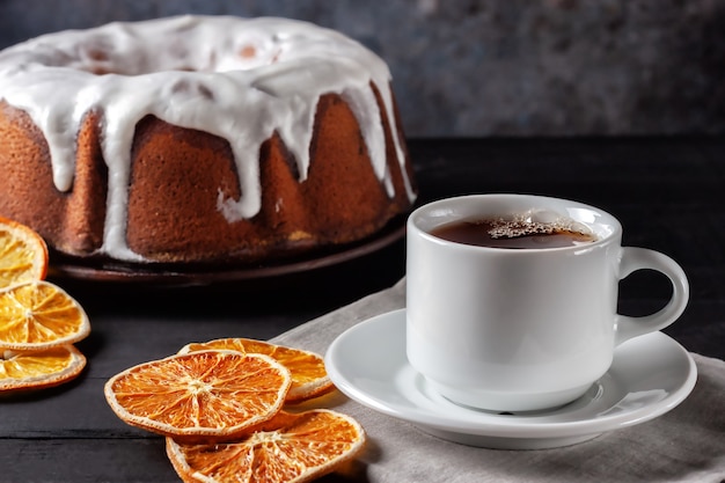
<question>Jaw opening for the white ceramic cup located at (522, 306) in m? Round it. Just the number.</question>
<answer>0.08</answer>
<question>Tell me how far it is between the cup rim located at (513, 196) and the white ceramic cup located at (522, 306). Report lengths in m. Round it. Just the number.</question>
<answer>0.06</answer>
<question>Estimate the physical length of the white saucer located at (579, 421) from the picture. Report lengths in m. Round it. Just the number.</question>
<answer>0.14</answer>
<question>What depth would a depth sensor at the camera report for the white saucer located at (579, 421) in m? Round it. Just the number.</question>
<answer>0.61</answer>
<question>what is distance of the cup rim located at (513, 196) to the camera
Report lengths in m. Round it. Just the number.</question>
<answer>0.67</answer>
